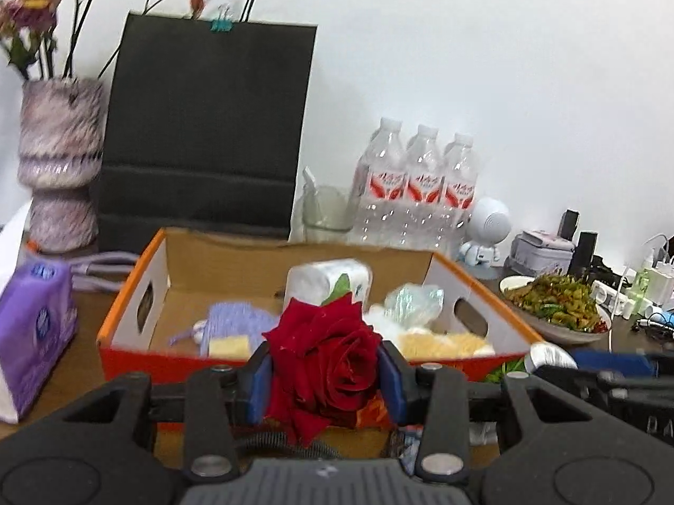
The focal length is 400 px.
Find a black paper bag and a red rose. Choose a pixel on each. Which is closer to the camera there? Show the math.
Black paper bag: pixel (201, 143), depth ≈ 45.9 cm
Red rose: pixel (322, 348), depth ≈ 13.3 cm
Depths: 13.3 < 45.9
Answer: red rose
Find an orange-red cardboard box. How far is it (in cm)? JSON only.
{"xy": [184, 272], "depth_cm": 42.7}
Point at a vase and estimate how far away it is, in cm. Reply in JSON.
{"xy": [60, 145], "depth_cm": 41.1}
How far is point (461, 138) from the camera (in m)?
0.59
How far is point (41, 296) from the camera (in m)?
0.24
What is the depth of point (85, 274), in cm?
42.1
